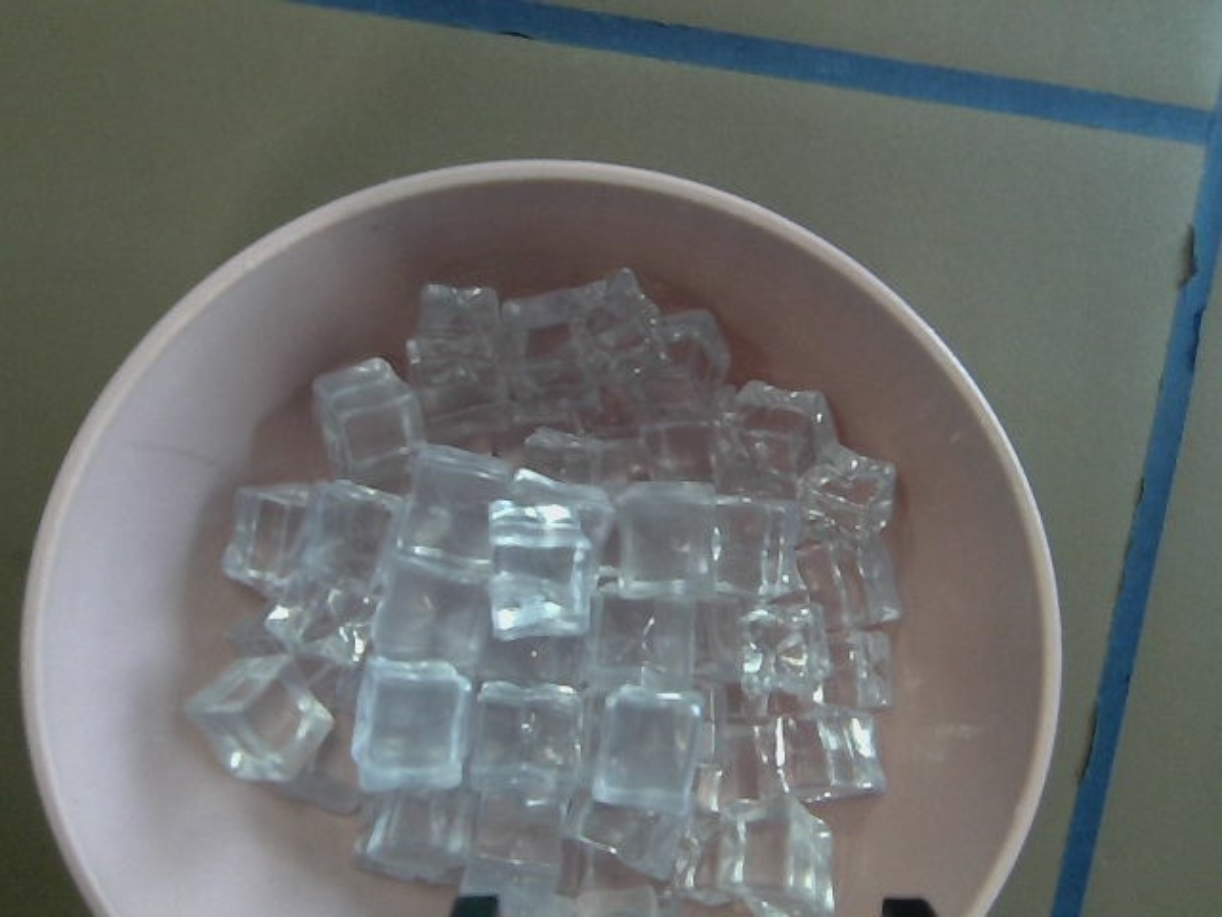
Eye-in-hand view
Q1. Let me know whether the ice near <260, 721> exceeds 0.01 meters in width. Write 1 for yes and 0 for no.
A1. 1

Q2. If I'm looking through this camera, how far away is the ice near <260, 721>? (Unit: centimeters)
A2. Approx. 21.2 centimeters

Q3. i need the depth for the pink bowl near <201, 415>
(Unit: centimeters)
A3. Approx. 18.9 centimeters

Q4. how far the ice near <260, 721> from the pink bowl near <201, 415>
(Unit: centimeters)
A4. Approx. 7.6 centimeters

